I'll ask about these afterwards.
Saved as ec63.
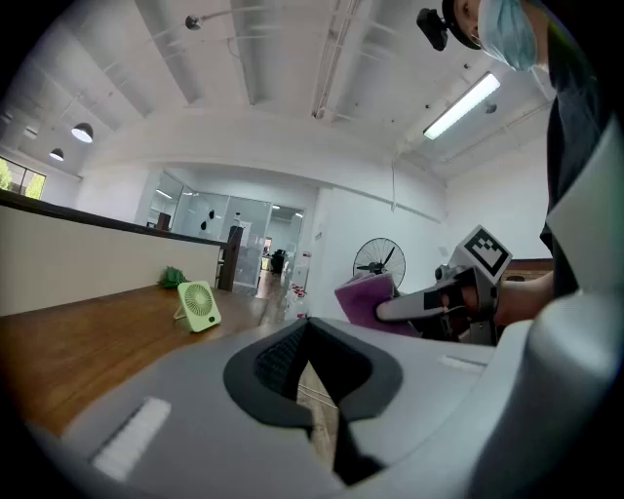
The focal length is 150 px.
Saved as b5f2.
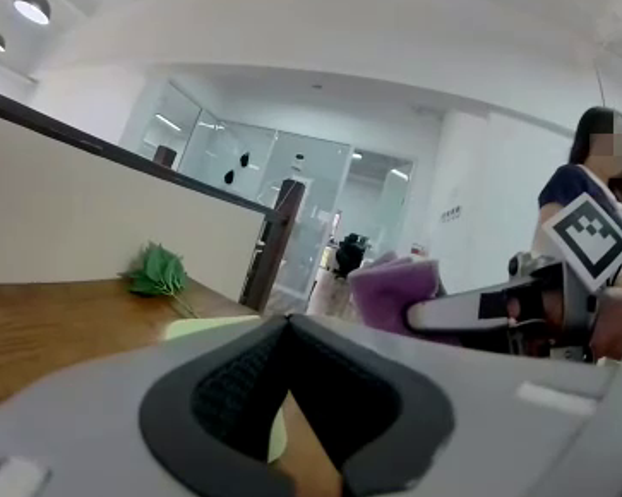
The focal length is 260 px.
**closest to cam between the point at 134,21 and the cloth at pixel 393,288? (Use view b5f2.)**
The cloth at pixel 393,288.

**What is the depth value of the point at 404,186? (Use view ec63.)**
2.25 meters.

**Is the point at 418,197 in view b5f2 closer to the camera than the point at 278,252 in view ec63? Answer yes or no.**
Yes.

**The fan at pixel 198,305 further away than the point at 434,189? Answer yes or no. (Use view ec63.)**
No.

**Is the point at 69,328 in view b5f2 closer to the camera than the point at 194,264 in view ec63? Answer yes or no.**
Yes.

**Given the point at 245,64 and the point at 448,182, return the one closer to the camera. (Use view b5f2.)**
The point at 245,64.

